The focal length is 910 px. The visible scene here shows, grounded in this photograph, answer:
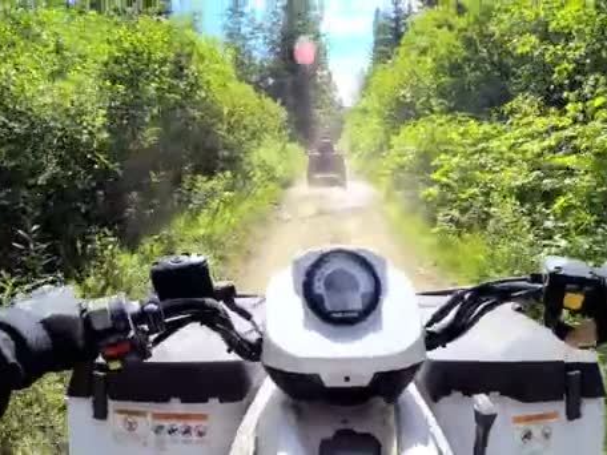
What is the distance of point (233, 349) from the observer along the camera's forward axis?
2261mm

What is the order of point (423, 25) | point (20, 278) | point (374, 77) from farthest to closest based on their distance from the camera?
point (374, 77), point (423, 25), point (20, 278)

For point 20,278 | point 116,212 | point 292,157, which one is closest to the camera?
point 20,278

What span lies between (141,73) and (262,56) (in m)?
52.8

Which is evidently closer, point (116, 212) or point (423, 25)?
point (116, 212)

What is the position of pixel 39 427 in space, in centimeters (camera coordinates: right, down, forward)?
(-175, 133, 602)

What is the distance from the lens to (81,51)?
1496cm

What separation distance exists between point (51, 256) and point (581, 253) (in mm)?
6320

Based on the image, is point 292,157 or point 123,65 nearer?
point 123,65

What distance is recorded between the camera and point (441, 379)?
2.62 metres

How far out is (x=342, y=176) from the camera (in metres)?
31.1

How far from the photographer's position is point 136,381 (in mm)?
2609

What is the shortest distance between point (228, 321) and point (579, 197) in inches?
248

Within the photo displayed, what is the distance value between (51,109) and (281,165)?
69.0ft

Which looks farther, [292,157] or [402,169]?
[292,157]

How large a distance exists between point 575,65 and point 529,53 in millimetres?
4103

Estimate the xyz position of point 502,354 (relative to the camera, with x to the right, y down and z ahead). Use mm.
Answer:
(589, 376, 2710)

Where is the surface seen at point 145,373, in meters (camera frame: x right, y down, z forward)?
(-0.45, 0.42, 2.61)

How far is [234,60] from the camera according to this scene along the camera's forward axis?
46259 millimetres

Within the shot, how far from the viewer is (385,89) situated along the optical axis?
37408 mm

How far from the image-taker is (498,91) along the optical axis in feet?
63.4

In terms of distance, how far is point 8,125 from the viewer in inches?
431

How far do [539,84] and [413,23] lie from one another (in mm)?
25875
